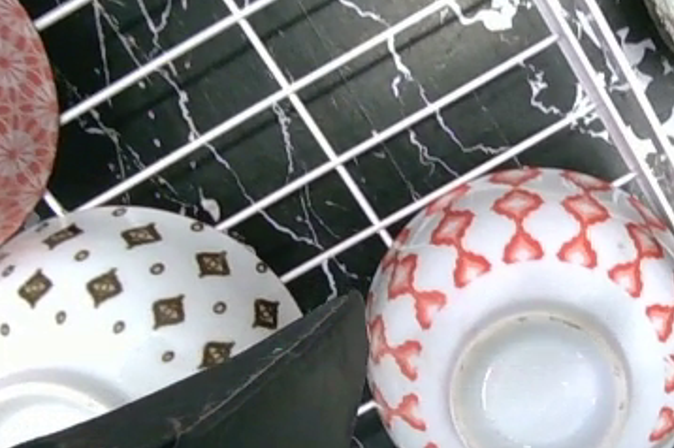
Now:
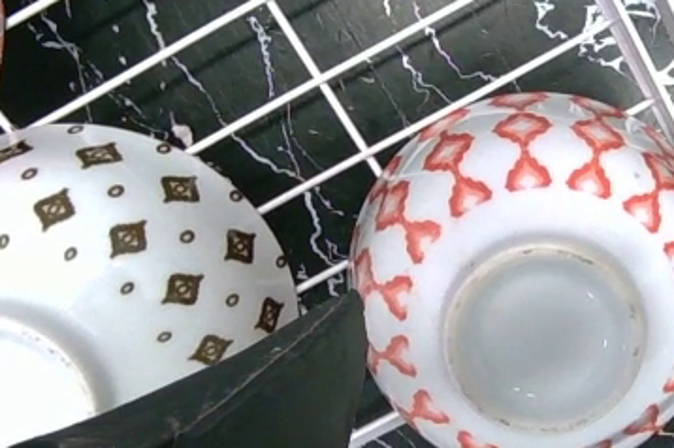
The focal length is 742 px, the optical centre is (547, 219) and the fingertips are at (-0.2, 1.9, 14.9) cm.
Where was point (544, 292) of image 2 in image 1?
[539, 355]
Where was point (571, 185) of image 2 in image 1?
[561, 257]
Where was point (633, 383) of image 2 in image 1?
[621, 434]
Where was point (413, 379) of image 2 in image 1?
[423, 433]
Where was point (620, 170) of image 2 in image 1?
[605, 241]
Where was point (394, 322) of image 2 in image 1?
[405, 382]
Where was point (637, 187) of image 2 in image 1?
[620, 256]
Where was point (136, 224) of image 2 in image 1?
[175, 299]
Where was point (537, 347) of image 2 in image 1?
[533, 403]
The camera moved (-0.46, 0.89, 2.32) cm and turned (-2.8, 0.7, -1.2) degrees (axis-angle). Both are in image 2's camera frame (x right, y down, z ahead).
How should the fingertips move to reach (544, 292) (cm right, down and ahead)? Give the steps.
In image 1: (539, 355)
Lens distortion: small
Corrected for the turn = (539, 355) rotated by (2.8, -0.7, 1.2) degrees = (528, 318)
Disparity in y = 318 - 292 = 26 px
Pixels from centre = 318 - 219 = 99 px
Depth = (focal length * move down - pixels from centre * move ahead) / disparity = (742 * 0.89 - 99 * 2.32) / 26 = (660.38 - 229.68) / 26 = 430.7 / 26 = 16.6 cm
Right of the camera = (x - centre x) * depth / focal length = (544 - 547) * 16.6 / 742 = -0.1 cm
Down from the camera = (y - centre y) * depth / focal length = (292 - 219) * 16.6 / 742 = 1.6 cm
Offset = (right, down, depth) - fingertips = (-0.1, 1.6, 16.6) - (-0.2, 1.9, 14.9) = (0.1, -0.3, 1.7) cm
If I closed now, would that point be between the fingertips? maybe
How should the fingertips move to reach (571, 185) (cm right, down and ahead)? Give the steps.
In image 1: (561, 257)
Lens distortion: small
Corrected for the turn = (561, 257) rotated by (2.8, -0.7, 1.2) degrees = (552, 221)
Disparity in y = 221 - 185 = 36 px
Pixels from centre = 221 - 219 = 2 px
Depth = (focal length * move down - pixels from centre * move ahead) / disparity = (742 * 0.89 - 2 * 2.32) / 36 = (660.38 - 4.64) / 36 = 655.74 / 36 = 18.2 cm
Right of the camera = (x - centre x) * depth / focal length = (571 - 547) * 18.2 / 742 = 0.6 cm
Down from the camera = (y - centre y) * depth / focal length = (185 - 219) * 18.2 / 742 = -0.8 cm
Offset = (right, down, depth) - fingertips = (0.6, -0.8, 18.2) - (-0.2, 1.9, 14.9) = (0.8, -2.7, 3.3) cm
If I closed now, would that point be between the fingertips? no
